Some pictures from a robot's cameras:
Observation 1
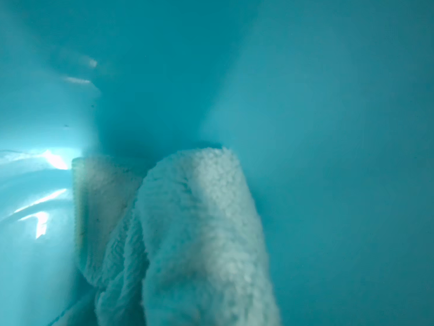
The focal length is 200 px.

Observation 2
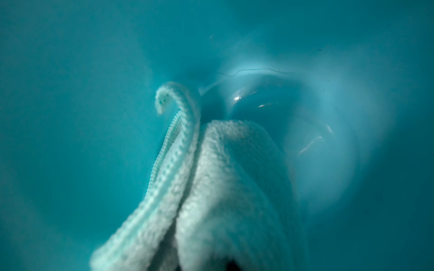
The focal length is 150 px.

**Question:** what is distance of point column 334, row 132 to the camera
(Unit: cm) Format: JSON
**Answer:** {"answer_cm": 10.3}

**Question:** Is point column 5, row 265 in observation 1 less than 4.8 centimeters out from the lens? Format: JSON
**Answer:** {"answer": false}

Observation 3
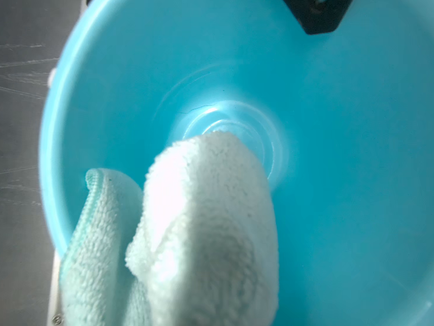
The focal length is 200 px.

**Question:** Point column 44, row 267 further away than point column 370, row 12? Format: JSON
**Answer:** {"answer": true}

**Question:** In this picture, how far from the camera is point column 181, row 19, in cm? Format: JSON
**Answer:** {"answer_cm": 11.6}

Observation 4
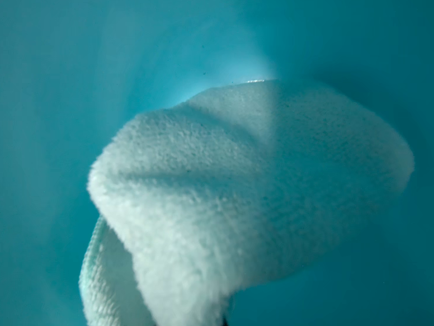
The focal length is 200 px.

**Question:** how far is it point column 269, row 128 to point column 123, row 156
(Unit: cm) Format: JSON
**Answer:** {"answer_cm": 6.7}

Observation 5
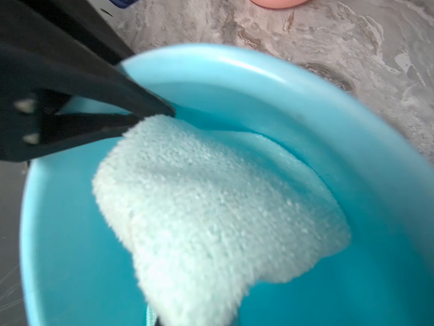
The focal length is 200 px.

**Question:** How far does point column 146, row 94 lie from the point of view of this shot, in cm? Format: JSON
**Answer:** {"answer_cm": 8.3}

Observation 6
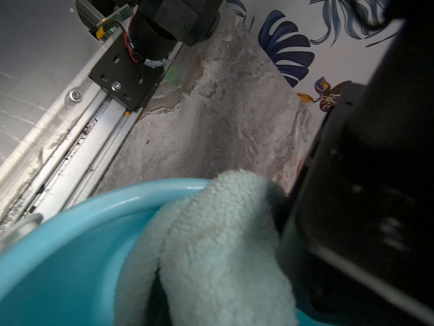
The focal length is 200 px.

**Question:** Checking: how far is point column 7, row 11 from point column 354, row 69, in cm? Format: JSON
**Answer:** {"answer_cm": 71.0}

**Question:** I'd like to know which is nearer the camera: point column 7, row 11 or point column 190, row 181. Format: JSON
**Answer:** {"answer": "point column 190, row 181"}

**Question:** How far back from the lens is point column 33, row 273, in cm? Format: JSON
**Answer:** {"answer_cm": 7.7}

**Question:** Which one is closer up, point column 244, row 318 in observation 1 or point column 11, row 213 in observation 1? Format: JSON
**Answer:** {"answer": "point column 244, row 318 in observation 1"}

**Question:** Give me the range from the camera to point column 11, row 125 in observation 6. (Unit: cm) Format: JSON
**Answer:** {"answer_cm": 18.2}

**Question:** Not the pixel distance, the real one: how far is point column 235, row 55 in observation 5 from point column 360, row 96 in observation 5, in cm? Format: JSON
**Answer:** {"answer_cm": 34.3}

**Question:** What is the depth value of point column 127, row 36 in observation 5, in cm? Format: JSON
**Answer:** {"answer_cm": 45.1}

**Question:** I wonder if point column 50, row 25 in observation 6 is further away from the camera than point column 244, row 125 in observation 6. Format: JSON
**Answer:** {"answer": false}

